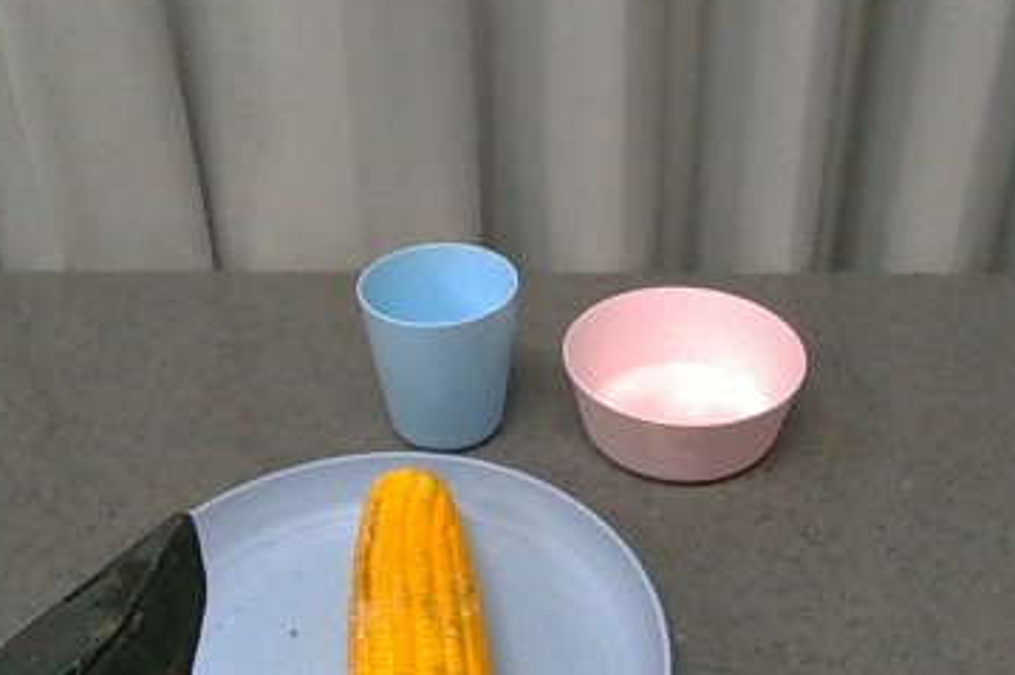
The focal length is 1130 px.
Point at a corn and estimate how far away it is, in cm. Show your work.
Position in the image: (422, 645)
Edges: (349, 650), (487, 650)
Apparent size = 487 − 349 = 138 px
Physical size ≈ 4.9 cm
Distance from the camera = focal length × physical size ÷ apparent size = 1130 × 4.9 ÷ 138 = 40.1 cm
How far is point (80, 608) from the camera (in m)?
0.083
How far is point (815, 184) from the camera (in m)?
0.701
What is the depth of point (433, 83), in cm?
66.3
